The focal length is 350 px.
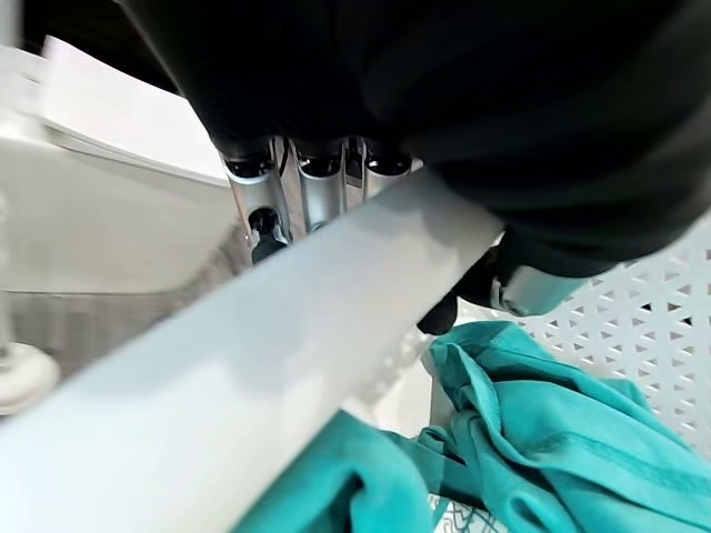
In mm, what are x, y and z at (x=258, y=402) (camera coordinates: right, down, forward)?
(-18, 20, 60)

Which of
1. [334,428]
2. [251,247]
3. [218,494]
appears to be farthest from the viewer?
[251,247]

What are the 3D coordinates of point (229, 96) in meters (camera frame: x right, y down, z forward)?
(-0.028, -0.040, 0.074)

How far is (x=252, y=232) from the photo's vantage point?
11.8cm

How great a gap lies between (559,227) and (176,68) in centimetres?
8.7

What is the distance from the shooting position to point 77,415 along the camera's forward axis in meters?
0.056

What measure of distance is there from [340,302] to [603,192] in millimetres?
53

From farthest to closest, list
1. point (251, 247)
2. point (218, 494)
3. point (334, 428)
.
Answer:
point (251, 247) → point (334, 428) → point (218, 494)

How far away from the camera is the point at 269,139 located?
0.295 ft

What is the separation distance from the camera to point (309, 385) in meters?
0.064

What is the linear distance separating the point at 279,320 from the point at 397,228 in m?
0.034

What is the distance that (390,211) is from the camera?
8.0 cm

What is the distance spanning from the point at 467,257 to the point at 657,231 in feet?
0.126

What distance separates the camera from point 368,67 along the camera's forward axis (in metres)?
0.061

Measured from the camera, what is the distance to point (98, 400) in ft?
0.186

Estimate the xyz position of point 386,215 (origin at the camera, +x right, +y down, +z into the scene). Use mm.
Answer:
(5, -16, 79)

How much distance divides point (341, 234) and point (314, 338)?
24 mm

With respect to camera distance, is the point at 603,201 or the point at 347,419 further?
the point at 347,419

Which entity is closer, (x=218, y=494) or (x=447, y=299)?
(x=218, y=494)

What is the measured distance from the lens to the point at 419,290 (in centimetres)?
7.9

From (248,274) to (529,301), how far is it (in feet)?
0.292

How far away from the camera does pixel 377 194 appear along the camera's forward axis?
8.2 centimetres

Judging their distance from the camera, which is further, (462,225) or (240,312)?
(462,225)
